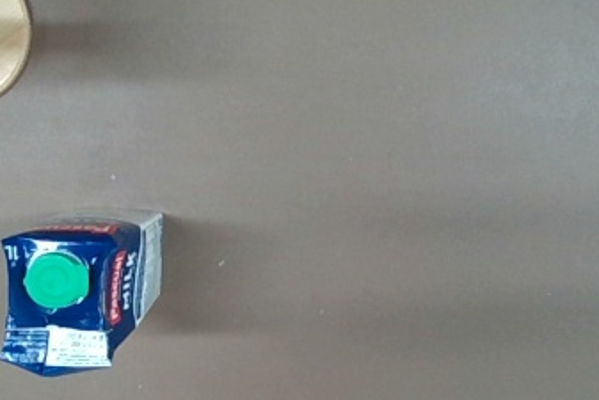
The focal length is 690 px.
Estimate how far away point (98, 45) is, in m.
0.56
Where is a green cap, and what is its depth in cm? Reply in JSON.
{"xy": [54, 274], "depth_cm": 38.3}
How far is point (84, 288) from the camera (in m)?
0.39
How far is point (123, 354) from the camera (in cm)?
59.4
